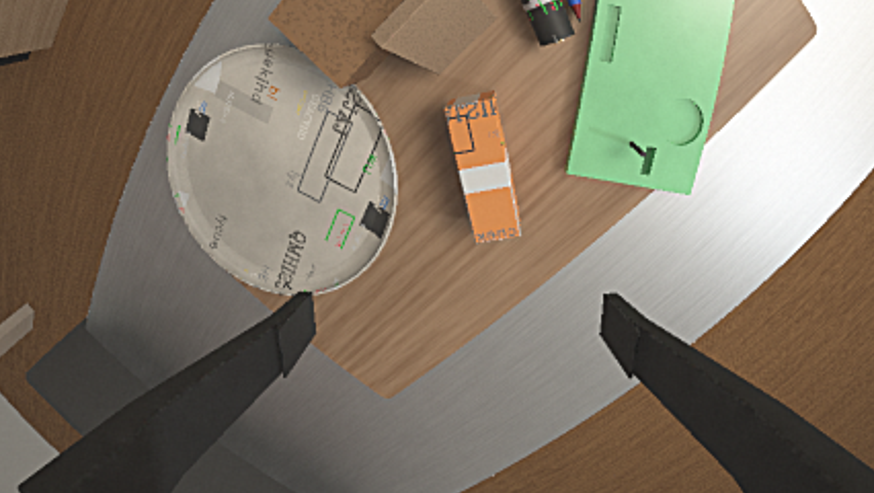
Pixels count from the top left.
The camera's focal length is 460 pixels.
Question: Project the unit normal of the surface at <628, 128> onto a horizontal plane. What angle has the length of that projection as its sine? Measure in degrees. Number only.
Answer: 0

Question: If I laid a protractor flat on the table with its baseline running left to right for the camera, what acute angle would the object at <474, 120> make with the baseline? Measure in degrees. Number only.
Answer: 76

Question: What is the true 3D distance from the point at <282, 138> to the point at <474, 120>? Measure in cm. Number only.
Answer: 16.4

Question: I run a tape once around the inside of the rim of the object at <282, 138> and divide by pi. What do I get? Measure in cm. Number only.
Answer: 21.7

